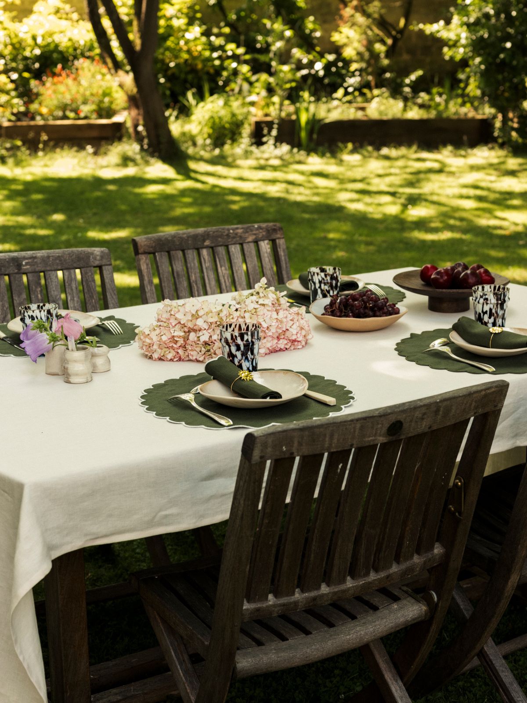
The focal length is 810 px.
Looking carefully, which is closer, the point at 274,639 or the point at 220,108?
the point at 274,639

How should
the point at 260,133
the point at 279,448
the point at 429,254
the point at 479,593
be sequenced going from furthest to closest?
the point at 260,133
the point at 429,254
the point at 479,593
the point at 279,448

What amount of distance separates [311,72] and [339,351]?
34.5ft

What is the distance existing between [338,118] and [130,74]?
2.68 meters

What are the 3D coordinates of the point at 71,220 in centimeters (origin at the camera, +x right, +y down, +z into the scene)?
(-180, -123, 761)

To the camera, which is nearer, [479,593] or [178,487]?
[178,487]

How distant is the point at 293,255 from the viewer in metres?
6.75

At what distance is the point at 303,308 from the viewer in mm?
2502

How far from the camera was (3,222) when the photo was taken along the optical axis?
7500 mm

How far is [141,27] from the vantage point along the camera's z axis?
339 inches

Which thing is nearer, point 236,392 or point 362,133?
point 236,392

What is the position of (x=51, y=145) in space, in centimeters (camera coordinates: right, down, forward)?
(-267, -259, 1019)

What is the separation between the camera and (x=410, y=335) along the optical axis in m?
2.61

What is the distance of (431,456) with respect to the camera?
1687mm

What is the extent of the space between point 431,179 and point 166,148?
3.11 metres

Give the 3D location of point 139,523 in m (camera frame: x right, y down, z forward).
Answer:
(-0.27, 0.38, 1.78)

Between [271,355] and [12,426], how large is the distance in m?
0.83

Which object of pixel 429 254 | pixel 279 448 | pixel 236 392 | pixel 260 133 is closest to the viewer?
pixel 279 448

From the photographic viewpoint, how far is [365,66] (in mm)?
11961

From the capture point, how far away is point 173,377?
225 cm

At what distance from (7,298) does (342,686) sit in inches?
69.8

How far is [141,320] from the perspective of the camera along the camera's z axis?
282 cm

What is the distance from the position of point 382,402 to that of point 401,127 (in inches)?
356
